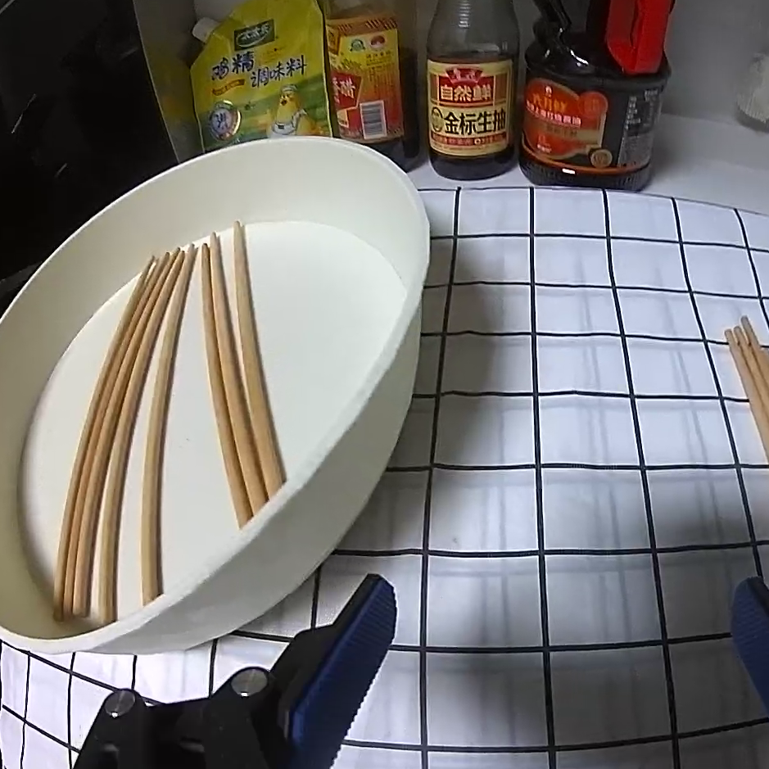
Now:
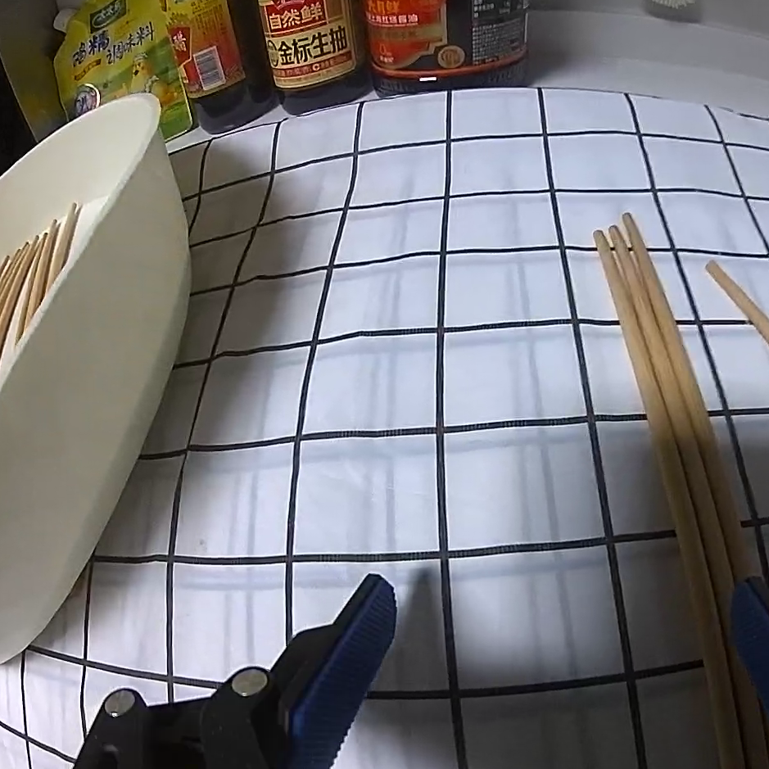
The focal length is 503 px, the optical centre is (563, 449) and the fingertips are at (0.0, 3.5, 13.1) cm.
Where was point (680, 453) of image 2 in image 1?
out of view
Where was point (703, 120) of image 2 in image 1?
out of view
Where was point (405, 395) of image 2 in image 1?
[614, 442]
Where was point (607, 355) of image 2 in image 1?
[742, 423]
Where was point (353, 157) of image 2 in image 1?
[529, 238]
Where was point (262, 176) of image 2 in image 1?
[445, 238]
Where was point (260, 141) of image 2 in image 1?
[440, 205]
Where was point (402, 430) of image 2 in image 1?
[616, 465]
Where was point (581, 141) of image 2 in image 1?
[708, 251]
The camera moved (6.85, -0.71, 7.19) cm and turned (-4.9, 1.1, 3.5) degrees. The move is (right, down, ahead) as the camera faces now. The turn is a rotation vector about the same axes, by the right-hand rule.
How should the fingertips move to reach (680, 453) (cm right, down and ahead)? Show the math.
Same point in image 1: out of view, so can't triangulate
Depth: about 15.2 cm
Right of the camera = (x - centre x) * depth / focal length = (680 - 563) * 15.2 / 503 = 3.5 cm
Down from the camera = (y - centre y) * depth / focal length = (453 - 449) * 15.2 / 503 = 0.1 cm
From the fingertips = (right, down, depth) - fingertips = (3.5, 0.1, 15.2) - (0.0, 3.5, 13.1) = (3.5, -3.4, 2.1) cm
Is that point where the fingertips would close? no
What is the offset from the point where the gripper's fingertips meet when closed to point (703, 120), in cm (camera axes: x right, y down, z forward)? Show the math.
Same point in image 1: out of view, so can't triangulate
Depth: about 22.0 cm
Right of the camera: about 7.5 cm
Down from the camera: about -17.6 cm
From the fingertips = (right, down, depth) - fingertips = (7.5, -17.6, 22.0) - (0.0, 3.5, 13.1) = (7.5, -21.1, 8.9) cm
Is that point where the fingertips would close? no
